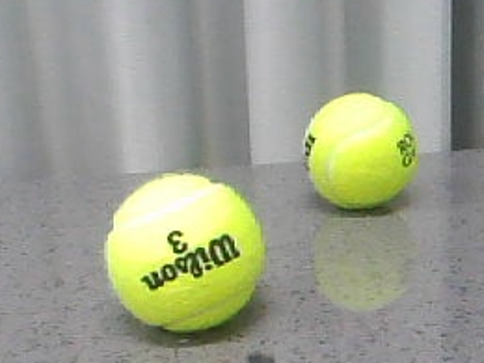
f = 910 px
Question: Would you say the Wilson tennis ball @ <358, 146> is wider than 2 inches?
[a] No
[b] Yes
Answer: [b]

